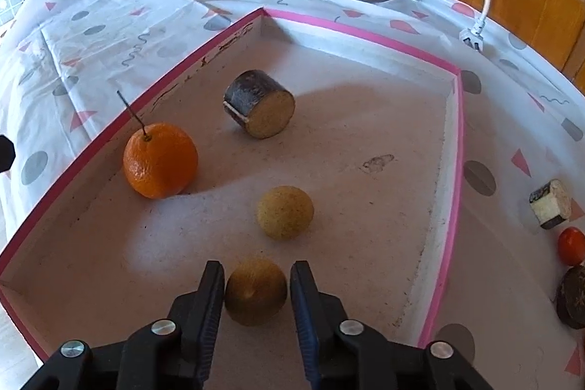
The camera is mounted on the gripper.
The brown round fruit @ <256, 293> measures 2.3 centimeters across.
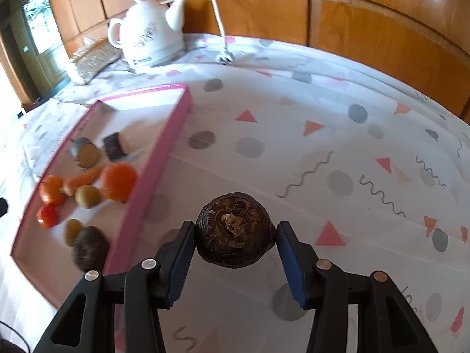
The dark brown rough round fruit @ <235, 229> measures 4.6 centimeters across.
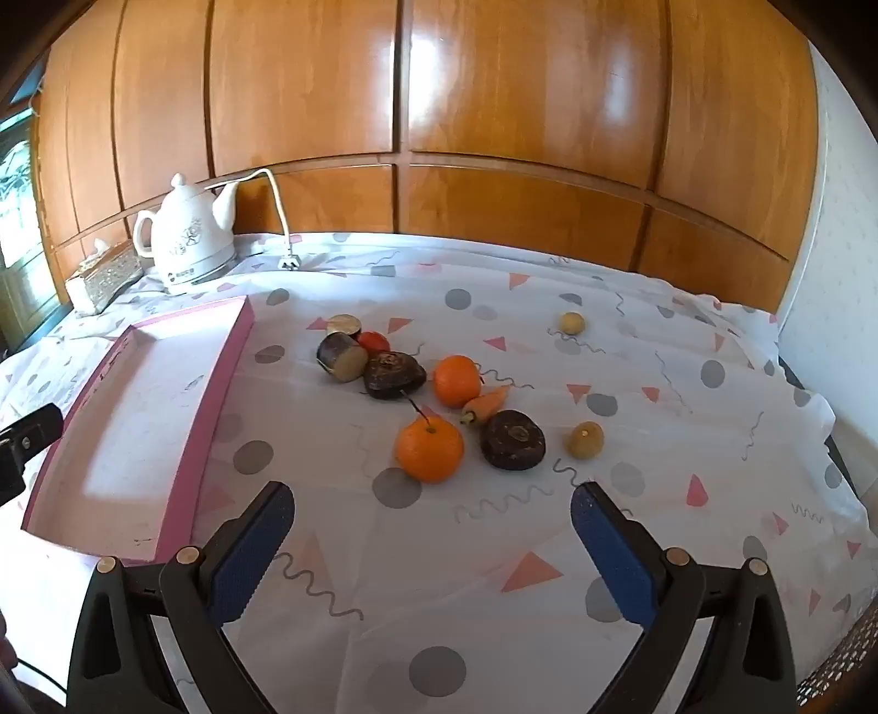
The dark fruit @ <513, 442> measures 4.1 centimeters across.
